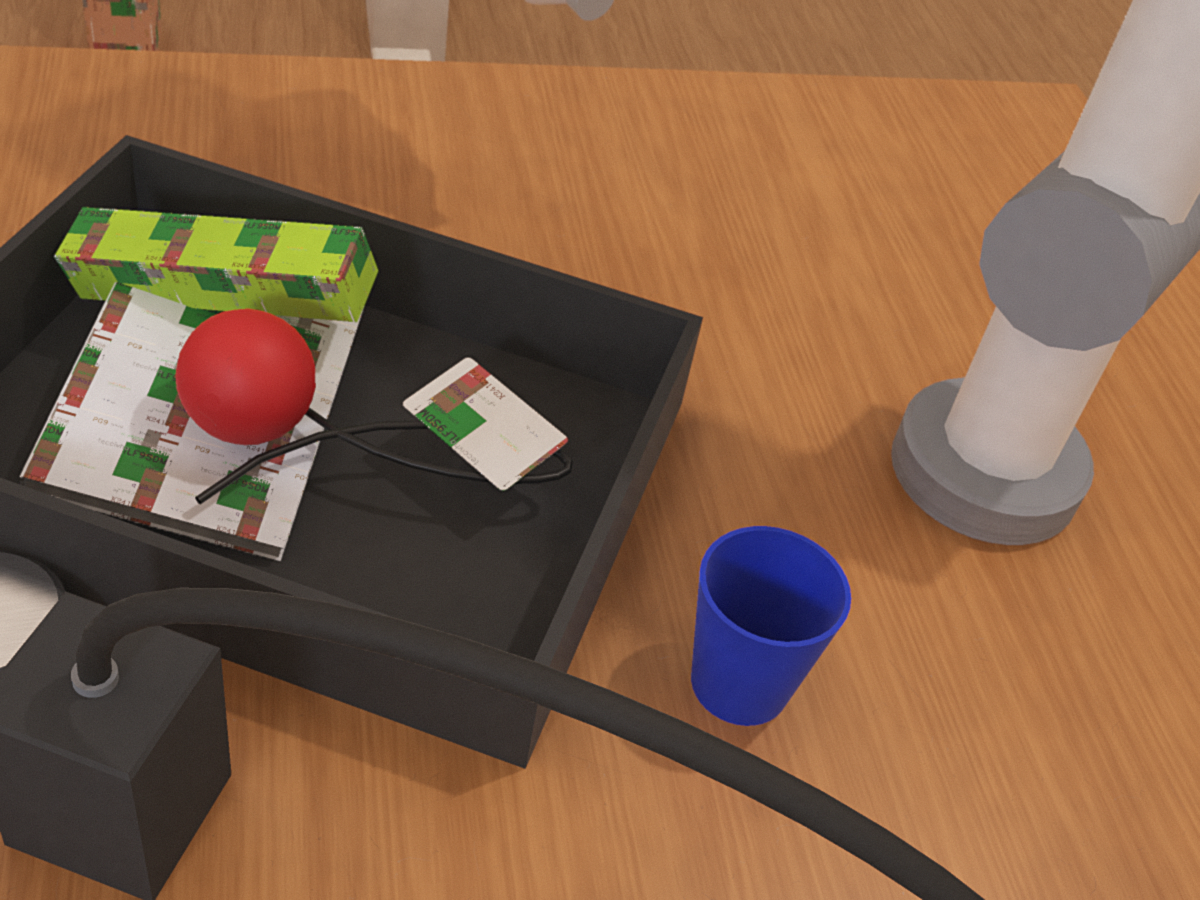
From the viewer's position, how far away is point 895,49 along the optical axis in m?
3.069

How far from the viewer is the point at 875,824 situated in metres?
0.489

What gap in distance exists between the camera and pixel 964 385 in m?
0.861

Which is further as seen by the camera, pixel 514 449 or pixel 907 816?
pixel 514 449

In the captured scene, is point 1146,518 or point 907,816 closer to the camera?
point 907,816

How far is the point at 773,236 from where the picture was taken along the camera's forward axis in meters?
1.070

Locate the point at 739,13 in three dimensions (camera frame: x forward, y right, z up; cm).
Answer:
(308.6, 30.9, 96.6)

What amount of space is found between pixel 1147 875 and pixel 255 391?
0.529 meters

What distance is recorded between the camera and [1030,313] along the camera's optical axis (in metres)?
0.768

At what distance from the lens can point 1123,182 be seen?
71.3 centimetres

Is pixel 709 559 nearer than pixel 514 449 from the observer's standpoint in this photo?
Yes

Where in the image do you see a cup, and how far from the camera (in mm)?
(768, 604), 763 mm

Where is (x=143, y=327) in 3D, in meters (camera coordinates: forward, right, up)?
(0.824, -0.270, 0.072)

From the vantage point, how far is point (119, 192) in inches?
36.19

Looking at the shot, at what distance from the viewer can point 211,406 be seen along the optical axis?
2.452 ft

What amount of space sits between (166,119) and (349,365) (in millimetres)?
310

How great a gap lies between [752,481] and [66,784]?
0.453m

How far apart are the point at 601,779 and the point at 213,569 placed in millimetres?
222

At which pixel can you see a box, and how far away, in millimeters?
(222, 262), 809 millimeters
